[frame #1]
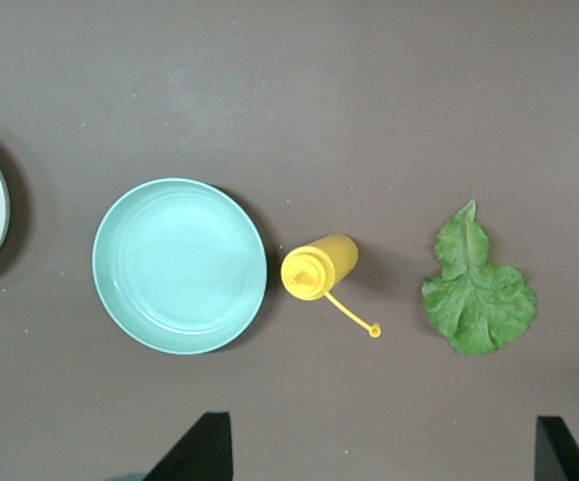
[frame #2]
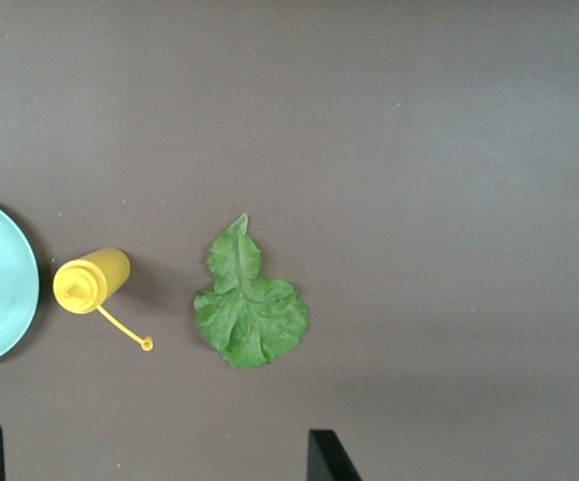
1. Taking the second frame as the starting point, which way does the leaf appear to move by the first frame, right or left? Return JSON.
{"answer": "right"}
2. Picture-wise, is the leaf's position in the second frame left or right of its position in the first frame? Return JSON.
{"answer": "left"}
